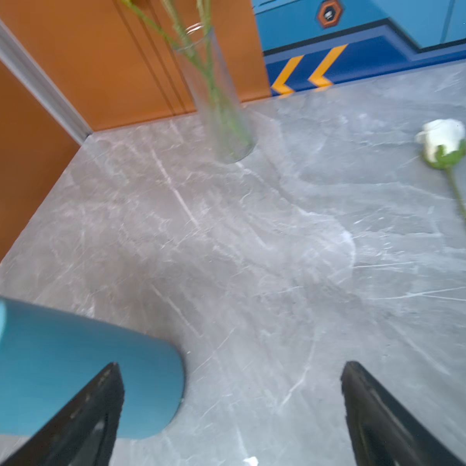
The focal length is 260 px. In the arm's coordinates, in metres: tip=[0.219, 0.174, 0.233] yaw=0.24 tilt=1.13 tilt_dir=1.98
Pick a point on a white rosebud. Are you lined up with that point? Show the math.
White rosebud: at (442, 131)
Going straight down, the gripper lands at: (305, 410)
Error right in the image: about 0.225 m
Error up in the image: about 0.271 m
Image right, in the arm's axes = (cos(yaw), sin(yaw)) = (cos(0.24), sin(0.24)) = (0.971, 0.238)
Image up, in the arm's axes = (-sin(yaw), cos(yaw)) = (-0.238, 0.971)
Move = error right * image right + error up * image up = 0.225 * (0.971, 0.238) + 0.271 * (-0.238, 0.971) = (0.154, 0.317) m
Target = tip + move = (0.219, 0.174) + (0.154, 0.317) = (0.373, 0.491) m
Distance to move = sqrt(0.154^2 + 0.317^2) = 0.352 m
Lined up (within 0.02 m)? 0.352 >= 0.02, so no
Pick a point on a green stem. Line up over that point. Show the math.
Green stem: at (465, 214)
Going straight down, the gripper lands at: (305, 410)
Error right in the image: about 0.220 m
Error up in the image: about 0.178 m
Image right, in the arm's axes = (cos(yaw), sin(yaw)) = (cos(0.24), sin(0.24)) = (0.971, 0.238)
Image up, in the arm's axes = (-sin(yaw), cos(yaw)) = (-0.238, 0.971)
Move = error right * image right + error up * image up = 0.220 * (0.971, 0.238) + 0.178 * (-0.238, 0.971) = (0.171, 0.225) m
Target = tip + move = (0.219, 0.174) + (0.171, 0.225) = (0.390, 0.399) m
Distance to move = sqrt(0.171^2 + 0.225^2) = 0.283 m
Lined up to begin with (within 0.02 m)? 0.283 >= 0.02, so no
